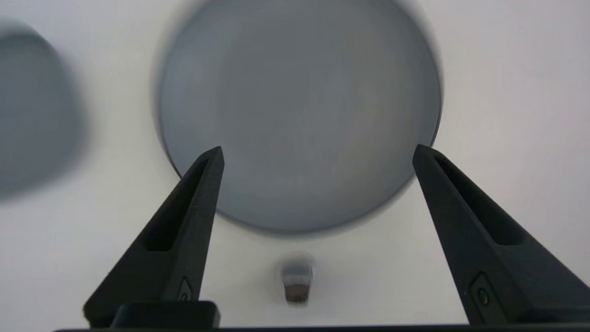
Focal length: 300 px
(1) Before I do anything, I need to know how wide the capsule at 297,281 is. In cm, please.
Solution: approx. 2.5 cm
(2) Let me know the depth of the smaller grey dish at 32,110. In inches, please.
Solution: approx. 10.5 in
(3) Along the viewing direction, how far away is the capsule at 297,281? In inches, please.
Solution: approx. 9.2 in
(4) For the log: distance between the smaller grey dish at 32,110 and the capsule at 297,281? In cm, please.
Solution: approx. 28.0 cm
